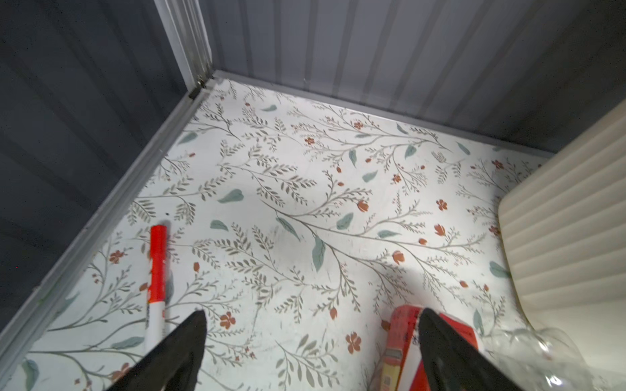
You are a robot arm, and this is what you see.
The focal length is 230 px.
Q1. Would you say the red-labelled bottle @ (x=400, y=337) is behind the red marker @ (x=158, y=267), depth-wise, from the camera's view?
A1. no

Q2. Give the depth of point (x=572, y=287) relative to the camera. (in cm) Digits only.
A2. 21

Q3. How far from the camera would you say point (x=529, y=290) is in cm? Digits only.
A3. 25

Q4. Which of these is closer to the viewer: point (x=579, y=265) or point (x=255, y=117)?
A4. point (x=579, y=265)

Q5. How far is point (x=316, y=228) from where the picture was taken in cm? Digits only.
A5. 28

